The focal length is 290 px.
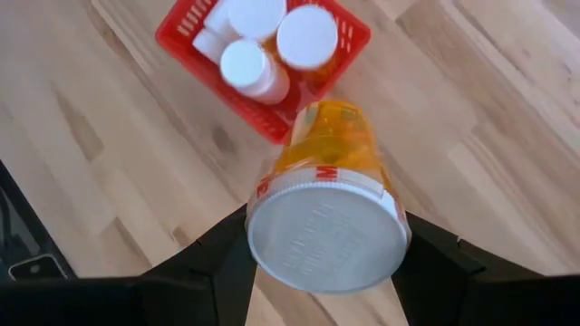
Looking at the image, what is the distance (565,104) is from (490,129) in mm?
58

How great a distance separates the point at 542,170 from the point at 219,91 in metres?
0.275

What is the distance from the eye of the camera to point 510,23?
0.245 metres

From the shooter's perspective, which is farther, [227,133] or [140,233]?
[140,233]

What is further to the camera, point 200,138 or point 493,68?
point 200,138

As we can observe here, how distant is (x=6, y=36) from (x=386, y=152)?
0.485 metres

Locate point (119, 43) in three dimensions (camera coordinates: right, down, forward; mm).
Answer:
(-200, -137, 333)

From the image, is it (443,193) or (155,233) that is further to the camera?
(155,233)

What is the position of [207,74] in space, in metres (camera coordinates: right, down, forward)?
(-0.075, -0.076, 0.251)

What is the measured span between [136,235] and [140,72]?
0.184 metres

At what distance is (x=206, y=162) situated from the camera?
1.017 ft

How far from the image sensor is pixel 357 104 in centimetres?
27.4

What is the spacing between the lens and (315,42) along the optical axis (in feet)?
0.700

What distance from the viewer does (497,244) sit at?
25.1 centimetres

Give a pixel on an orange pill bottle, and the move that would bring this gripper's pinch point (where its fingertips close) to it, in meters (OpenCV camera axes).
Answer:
(336, 145), offset (0.002, -0.024, -0.019)

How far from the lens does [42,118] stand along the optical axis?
0.360 metres

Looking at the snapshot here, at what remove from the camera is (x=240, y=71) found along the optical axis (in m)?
0.223

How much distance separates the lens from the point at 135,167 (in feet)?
1.082
